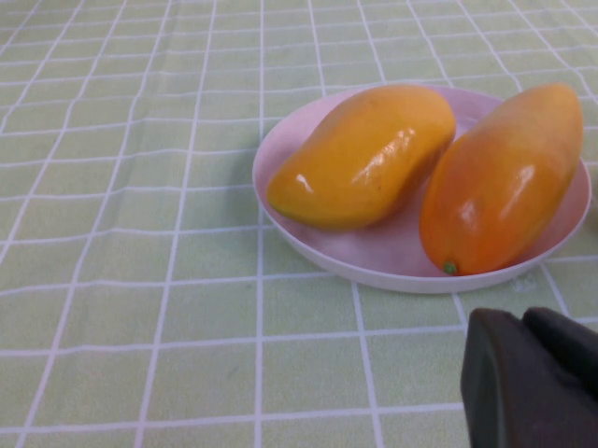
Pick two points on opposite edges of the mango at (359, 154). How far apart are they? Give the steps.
Real size ~ 6.2 cm
Edges: (322, 120), (409, 199)
Size in pixels = sqrt((409 - 322)**2 + (199 - 120)**2) = 118 px
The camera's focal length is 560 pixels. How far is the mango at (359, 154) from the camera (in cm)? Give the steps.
Distance = focal length * real size / size in pixels = 560 * 6.2 / 118 = 29.4 cm
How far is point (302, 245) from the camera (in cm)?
27.3
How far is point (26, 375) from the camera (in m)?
0.250
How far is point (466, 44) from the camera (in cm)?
46.4
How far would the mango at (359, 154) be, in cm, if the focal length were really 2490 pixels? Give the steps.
Distance = focal length * real size / size in pixels = 2490 * 6.2 / 118 = 130.8 cm
